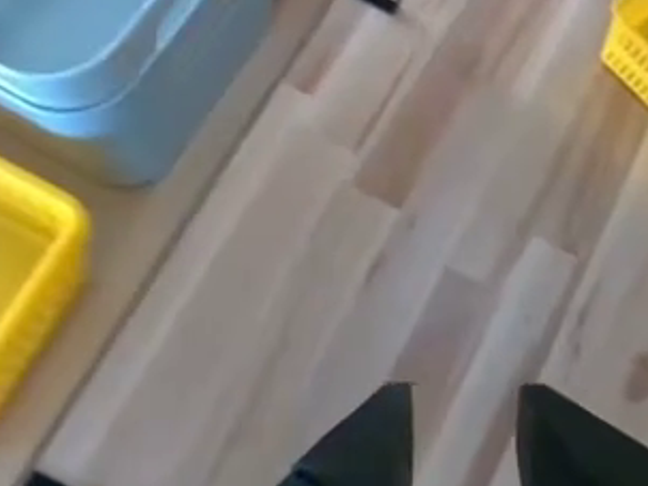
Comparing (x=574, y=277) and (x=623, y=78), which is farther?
(x=623, y=78)

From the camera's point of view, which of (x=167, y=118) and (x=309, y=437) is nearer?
(x=167, y=118)

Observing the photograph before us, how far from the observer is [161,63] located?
0.247m

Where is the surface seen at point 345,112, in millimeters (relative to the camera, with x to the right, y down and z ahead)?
(16, -90, 494)

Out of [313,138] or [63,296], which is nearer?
[63,296]

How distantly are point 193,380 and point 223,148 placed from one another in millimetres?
172

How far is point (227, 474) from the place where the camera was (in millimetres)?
417

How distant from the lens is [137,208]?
31.1cm

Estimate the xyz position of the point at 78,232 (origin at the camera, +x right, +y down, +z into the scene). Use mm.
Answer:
(-83, -3, 249)

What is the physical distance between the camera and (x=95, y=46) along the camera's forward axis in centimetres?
31.1

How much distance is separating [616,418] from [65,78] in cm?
38.0

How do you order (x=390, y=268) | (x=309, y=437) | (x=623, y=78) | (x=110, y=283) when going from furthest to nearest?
(x=623, y=78) > (x=390, y=268) > (x=309, y=437) > (x=110, y=283)

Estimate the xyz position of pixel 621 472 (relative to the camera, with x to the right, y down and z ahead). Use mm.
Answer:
(32, 25, 70)

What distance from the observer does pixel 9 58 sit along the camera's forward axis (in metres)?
0.309

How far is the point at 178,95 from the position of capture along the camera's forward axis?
0.914 feet

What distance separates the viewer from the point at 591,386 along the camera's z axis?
43.7 centimetres

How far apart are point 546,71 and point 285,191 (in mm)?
215

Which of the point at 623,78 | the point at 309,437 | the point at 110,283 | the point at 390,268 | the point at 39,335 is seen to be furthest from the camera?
the point at 623,78

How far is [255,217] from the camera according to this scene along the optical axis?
0.468 meters

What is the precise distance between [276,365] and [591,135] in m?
0.279

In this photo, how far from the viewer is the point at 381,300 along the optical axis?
45.2cm

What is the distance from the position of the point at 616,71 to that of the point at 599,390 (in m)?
0.239

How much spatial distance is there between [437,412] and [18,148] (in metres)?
0.275
